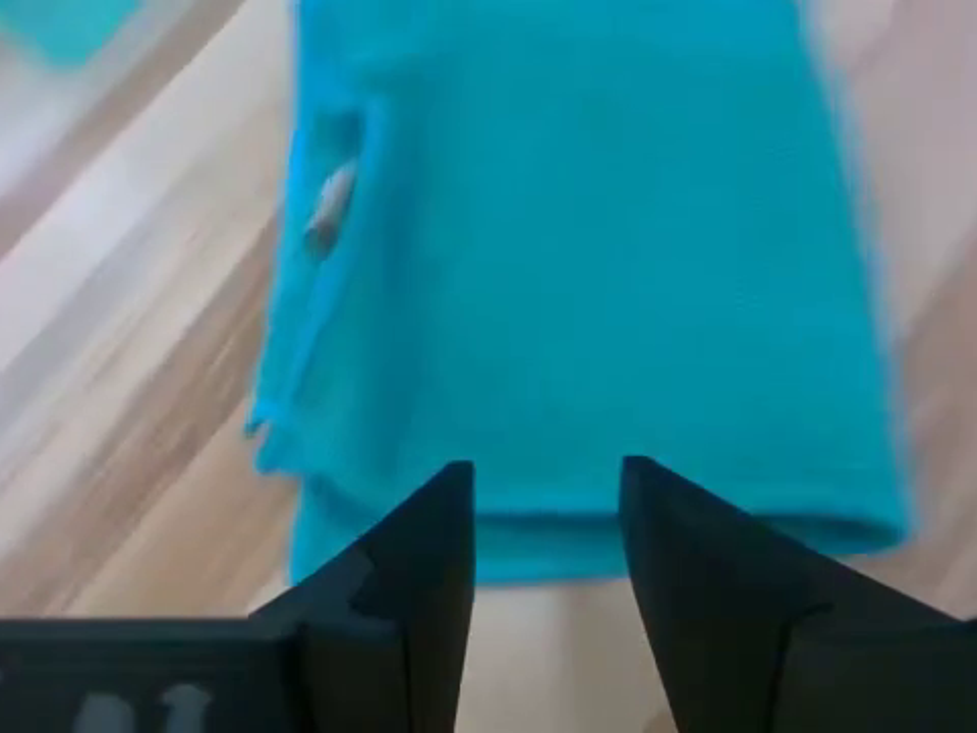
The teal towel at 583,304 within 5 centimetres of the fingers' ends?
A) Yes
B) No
B) No
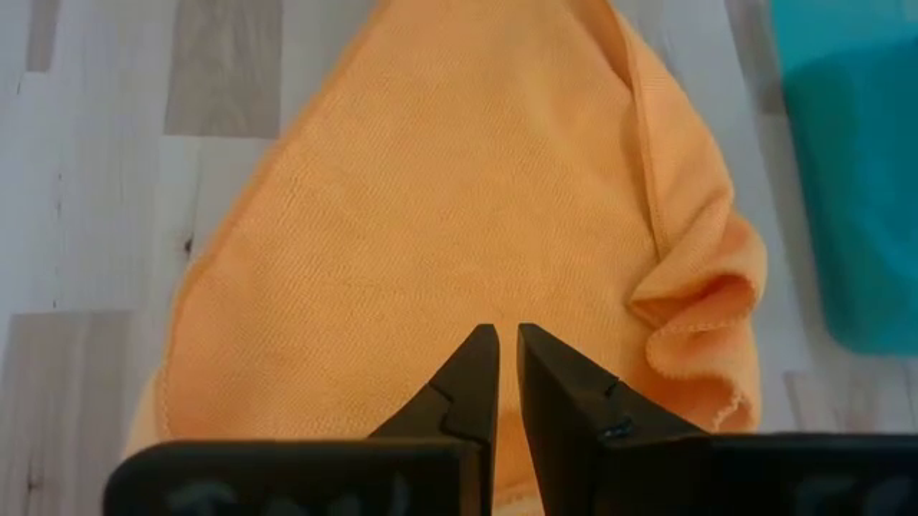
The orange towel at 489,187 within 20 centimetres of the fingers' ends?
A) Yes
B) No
A) Yes
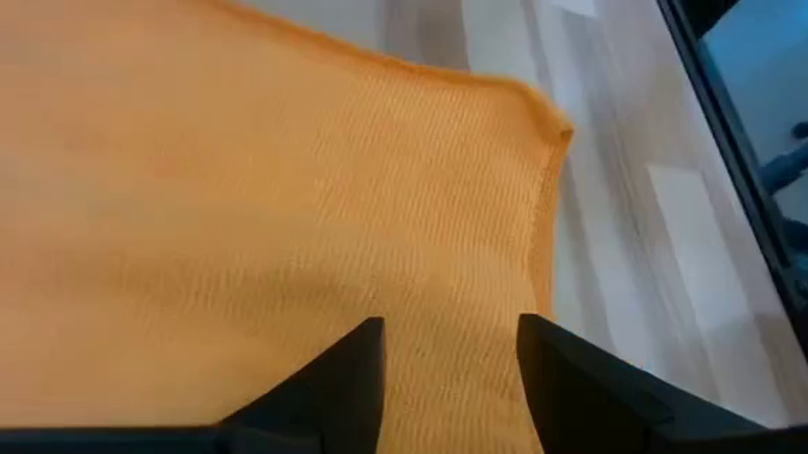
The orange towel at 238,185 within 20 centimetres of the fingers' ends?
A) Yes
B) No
A) Yes
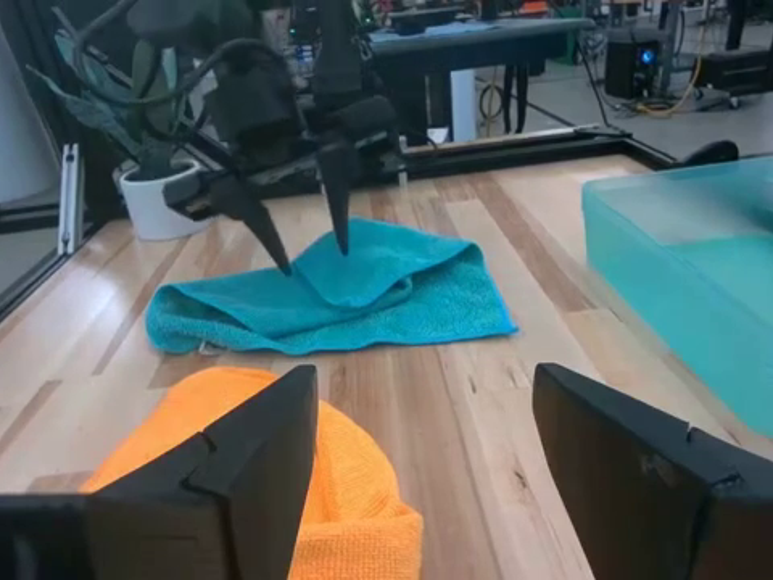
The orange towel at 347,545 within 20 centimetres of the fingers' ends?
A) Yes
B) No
A) Yes
